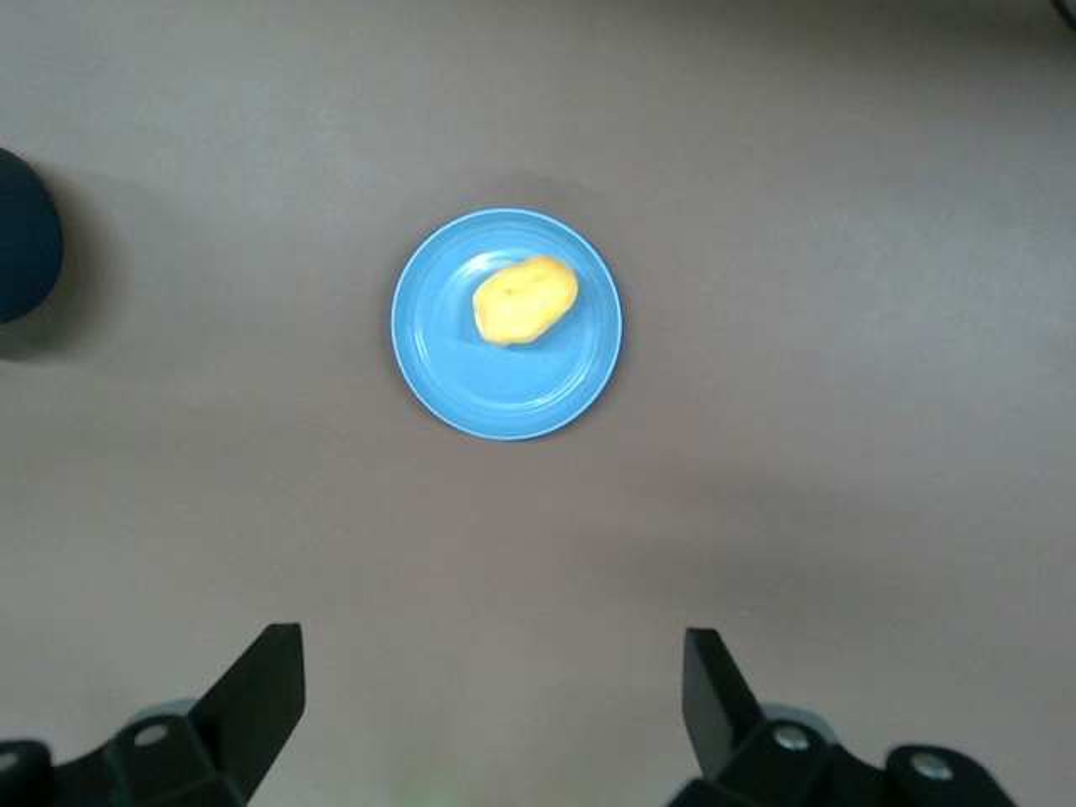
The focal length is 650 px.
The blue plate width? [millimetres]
approximately 198 millimeters
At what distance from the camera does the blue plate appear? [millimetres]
approximately 586 millimeters
